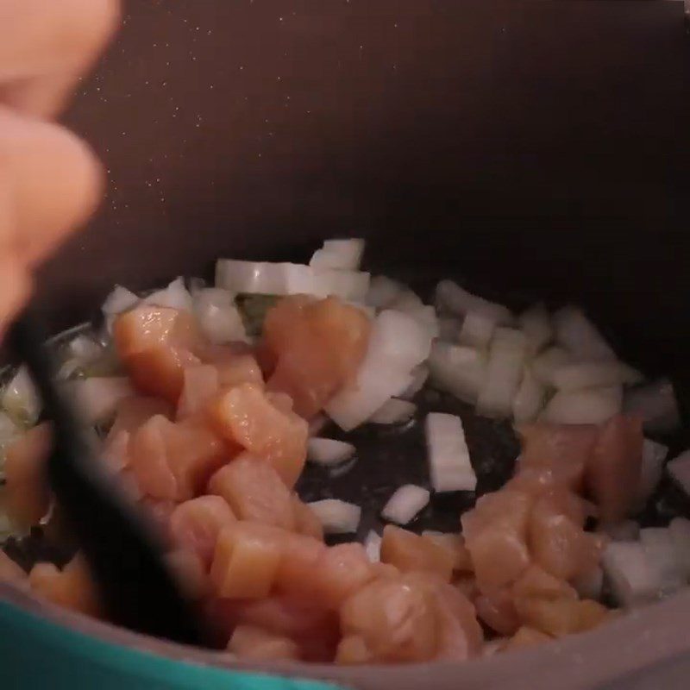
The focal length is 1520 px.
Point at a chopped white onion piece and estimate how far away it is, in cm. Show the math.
Position in the image: (290, 279)
Endpoints: (216, 274), (367, 286)
Apparent span = sqrt((367 - 216)**2 + (286 - 274)**2) = 151 px
Physical span ~ 5.0 cm
Depth = focal length * physical span / apparent span = 1520 * 5.0 / 151 = 50.3 cm
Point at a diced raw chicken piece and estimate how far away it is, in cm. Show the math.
Position in the image: (314, 348)
Endpoints: (297, 412), (328, 297)
Apparent span = sqrt((328 - 297)**2 + (412 - 297)**2) = 119 px
Physical span ~ 3.6 cm
Depth = focal length * physical span / apparent span = 1520 * 3.6 / 119 = 46.0 cm
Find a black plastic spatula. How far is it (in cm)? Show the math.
Position in the image: (105, 514)
Endpoints: (12, 328), (167, 638)
Apparent span = sqrt((167 - 12)**2 + (638 - 328)**2) = 347 px
Physical span ~ 8.6 cm
Depth = focal length * physical span / apparent span = 1520 * 8.6 / 347 = 37.7 cm
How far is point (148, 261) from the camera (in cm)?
49.5
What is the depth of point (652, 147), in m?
0.462
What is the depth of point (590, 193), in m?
0.478
